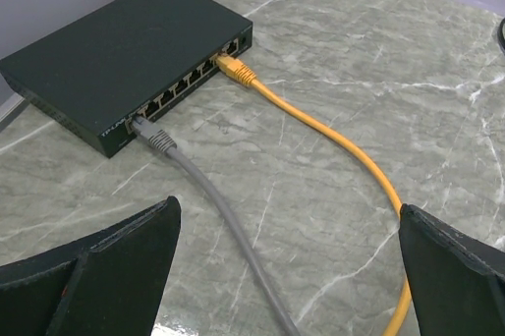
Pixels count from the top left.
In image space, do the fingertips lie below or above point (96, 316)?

above

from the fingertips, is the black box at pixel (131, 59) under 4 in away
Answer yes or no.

no

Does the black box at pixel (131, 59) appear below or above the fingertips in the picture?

above

